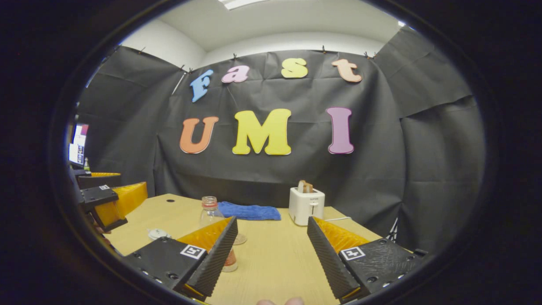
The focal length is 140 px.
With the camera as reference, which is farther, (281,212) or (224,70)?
(224,70)

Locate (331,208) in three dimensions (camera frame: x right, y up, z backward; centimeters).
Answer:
(35.7, -36.0, -73.1)

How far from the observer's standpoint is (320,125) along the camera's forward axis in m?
0.79

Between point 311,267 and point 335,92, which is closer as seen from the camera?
point 311,267

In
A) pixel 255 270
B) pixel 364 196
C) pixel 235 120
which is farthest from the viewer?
pixel 235 120

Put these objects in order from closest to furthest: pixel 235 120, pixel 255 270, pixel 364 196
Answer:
pixel 255 270, pixel 364 196, pixel 235 120

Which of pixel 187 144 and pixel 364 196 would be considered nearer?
pixel 364 196

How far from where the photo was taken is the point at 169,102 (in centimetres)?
109.1

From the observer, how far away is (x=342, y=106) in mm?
776

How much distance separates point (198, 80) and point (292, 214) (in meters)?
1.48

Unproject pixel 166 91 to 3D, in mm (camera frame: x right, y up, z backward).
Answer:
(-1035, 736, -1028)

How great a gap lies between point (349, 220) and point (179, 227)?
76.2 centimetres

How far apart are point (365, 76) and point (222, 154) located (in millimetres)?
1194

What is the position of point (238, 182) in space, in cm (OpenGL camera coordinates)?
(-18.8, -19.7, -81.5)

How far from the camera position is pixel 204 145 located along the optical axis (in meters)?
0.91

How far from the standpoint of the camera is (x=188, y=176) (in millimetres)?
885

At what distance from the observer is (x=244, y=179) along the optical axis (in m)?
0.81

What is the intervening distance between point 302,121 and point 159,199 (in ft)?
3.56

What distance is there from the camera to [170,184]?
2.991ft

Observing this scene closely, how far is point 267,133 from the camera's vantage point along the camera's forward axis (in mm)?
842

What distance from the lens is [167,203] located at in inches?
25.49

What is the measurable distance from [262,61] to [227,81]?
1.145 feet

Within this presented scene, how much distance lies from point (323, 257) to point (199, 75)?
1.63 metres
